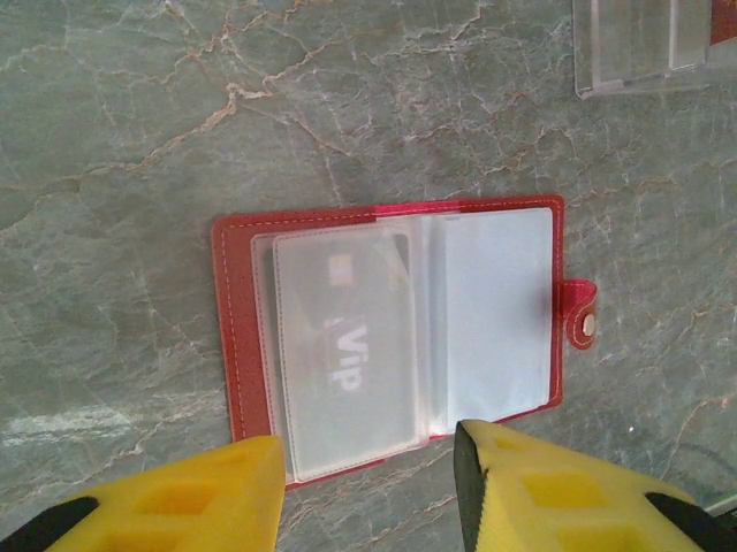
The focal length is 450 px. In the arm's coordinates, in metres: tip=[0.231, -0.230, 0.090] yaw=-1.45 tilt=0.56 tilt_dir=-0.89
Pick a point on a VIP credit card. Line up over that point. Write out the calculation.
VIP credit card: at (346, 345)
Going straight down, the gripper lands at: (272, 348)
Error right in the picture ~ 0.026 m
Error up in the picture ~ -0.003 m
Picture right, in the arm's axes = (cos(yaw), sin(yaw)) = (cos(-1.45), sin(-1.45)) = (0.121, -0.993)
Picture up, in the arm's axes = (-sin(yaw), cos(yaw)) = (0.993, 0.121)
Move = error right * picture right + error up * picture up = 0.026 * (0.121, -0.993) + (-0.003) * (0.993, 0.121) = (0.000, -0.026) m
New position = tip + move = (0.231, -0.230) + (0.000, -0.026) = (0.231, -0.256) m
Length of the move = sqrt(0.000**2 + (-0.026)**2) = 0.026 m
Lined up to begin with (within 0.02 m)? 0.026 >= 0.02, so no
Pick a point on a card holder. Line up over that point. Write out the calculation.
Card holder: at (236, 334)
Going straight down, the gripper lands at: (272, 348)
Error right in the picture ~ -0.012 m
Error up in the picture ~ 0.007 m
Picture right, in the arm's axes = (cos(yaw), sin(yaw)) = (cos(-1.45), sin(-1.45)) = (0.121, -0.993)
Picture up, in the arm's axes = (-sin(yaw), cos(yaw)) = (0.993, 0.121)
Move = error right * picture right + error up * picture up = -0.012 * (0.121, -0.993) + 0.007 * (0.993, 0.121) = (0.005, 0.013) m
New position = tip + move = (0.231, -0.230) + (0.005, 0.013) = (0.236, -0.217) m
Length of the move = sqrt(0.005**2 + 0.013**2) = 0.014 m
Lined up to begin with (within 0.02 m)? 0.014 < 0.02, so yes
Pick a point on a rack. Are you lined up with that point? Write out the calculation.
Rack: at (645, 52)
Going straight down, the gripper lands at: (272, 348)
Error right in the picture ~ 0.192 m
Error up in the picture ~ 0.120 m
Picture right, in the arm's axes = (cos(yaw), sin(yaw)) = (cos(-1.45), sin(-1.45)) = (0.121, -0.993)
Picture up, in the arm's axes = (-sin(yaw), cos(yaw)) = (0.993, 0.121)
Move = error right * picture right + error up * picture up = 0.192 * (0.121, -0.993) + 0.120 * (0.993, 0.121) = (0.142, -0.176) m
New position = tip + move = (0.231, -0.230) + (0.142, -0.176) = (0.373, -0.406) m
Length of the move = sqrt(0.142**2 + (-0.176)**2) = 0.226 m
Lined up (within 0.02 m)? 0.226 >= 0.02, so no
